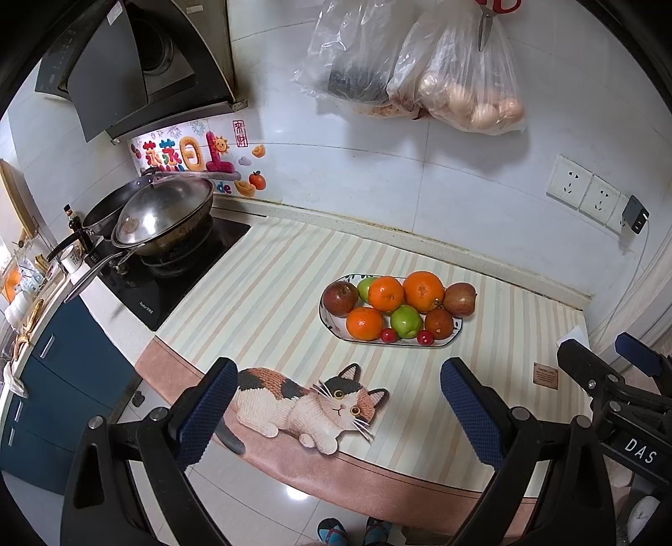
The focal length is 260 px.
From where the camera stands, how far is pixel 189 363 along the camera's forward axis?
42.3 centimetres

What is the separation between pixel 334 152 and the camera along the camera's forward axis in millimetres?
510

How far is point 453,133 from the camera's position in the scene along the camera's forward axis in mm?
377

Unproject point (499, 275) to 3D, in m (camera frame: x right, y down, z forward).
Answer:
(0.390, -0.023, 0.534)

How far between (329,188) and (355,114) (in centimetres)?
20.0

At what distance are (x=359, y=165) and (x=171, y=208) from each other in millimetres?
440

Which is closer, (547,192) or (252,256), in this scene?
(547,192)

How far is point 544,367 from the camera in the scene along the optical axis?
1.252 ft

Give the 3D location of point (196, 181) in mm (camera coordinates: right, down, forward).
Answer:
(-377, -276, 573)

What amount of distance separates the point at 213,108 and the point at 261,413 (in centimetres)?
61.2

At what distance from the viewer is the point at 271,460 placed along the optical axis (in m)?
0.316

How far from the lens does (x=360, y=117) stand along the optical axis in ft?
1.405

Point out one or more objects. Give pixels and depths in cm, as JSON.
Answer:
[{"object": "green apple", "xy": [406, 321], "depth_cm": 41.7}, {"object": "oval patterned plate", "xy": [455, 330], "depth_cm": 43.3}]

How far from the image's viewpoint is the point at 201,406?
76 millimetres

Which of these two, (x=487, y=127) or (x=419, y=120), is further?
(x=419, y=120)

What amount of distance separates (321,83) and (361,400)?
0.491 m

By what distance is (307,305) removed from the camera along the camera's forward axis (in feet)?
1.671

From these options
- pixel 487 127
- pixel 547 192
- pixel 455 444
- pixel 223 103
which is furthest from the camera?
pixel 223 103
